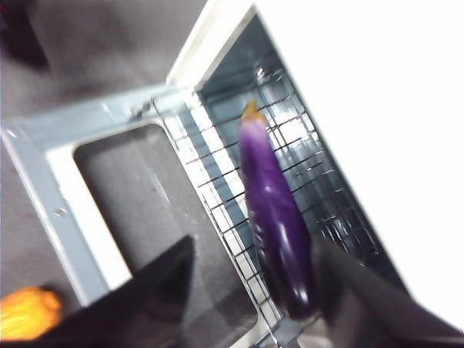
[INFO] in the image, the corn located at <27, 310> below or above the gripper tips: Below.
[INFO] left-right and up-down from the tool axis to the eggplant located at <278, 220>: Right: 0.7 inches and down: 2.5 inches.
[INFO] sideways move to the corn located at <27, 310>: Left: 6.4 inches.
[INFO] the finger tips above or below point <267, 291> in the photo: Above.
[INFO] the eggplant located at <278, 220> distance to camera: 10.2 inches.
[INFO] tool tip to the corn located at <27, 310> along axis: 3.5 inches.
